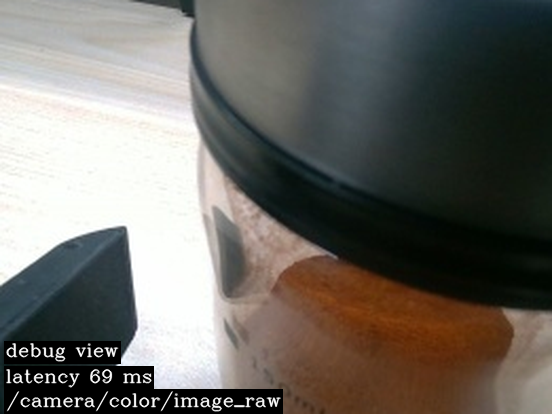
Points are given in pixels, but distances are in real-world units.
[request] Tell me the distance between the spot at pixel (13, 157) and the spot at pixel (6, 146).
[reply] 1.1 cm
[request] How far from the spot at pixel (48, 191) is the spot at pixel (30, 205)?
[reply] 1.3 cm
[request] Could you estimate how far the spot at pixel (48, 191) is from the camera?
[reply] 28.5 cm
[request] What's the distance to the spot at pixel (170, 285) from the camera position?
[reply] 24.4 cm
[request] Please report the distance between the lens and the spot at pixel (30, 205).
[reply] 27.7 cm
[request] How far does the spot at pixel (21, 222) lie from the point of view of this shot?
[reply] 26.8 cm
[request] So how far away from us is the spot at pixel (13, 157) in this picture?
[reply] 30.1 cm
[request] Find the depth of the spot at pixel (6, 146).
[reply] 30.6 cm
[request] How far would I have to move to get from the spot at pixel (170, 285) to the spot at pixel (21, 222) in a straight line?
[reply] 9.6 cm
